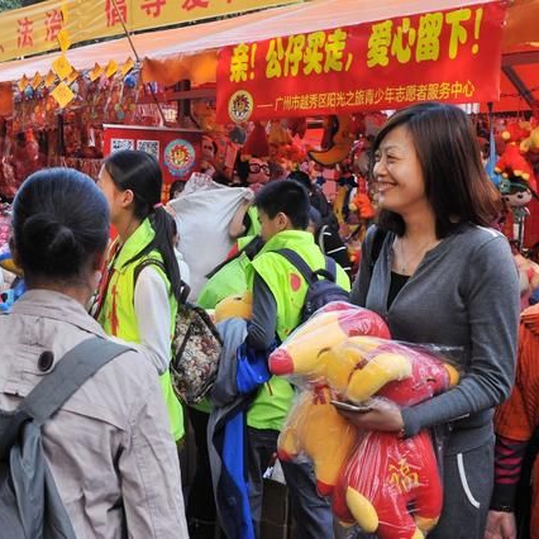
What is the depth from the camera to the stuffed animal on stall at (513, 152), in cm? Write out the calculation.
Edge pixels: (515, 124), (531, 185)
Actual span parallel to the image plane ≈ 39.2 cm
Span in the image = √((531 − 515)² + (185 − 124)²) = 63 px
Focal length ≈ 730 px
Distance from the camera = focal length × actual span ÷ span in the image = 730 × 39.2 ÷ 63 = 454.2 cm
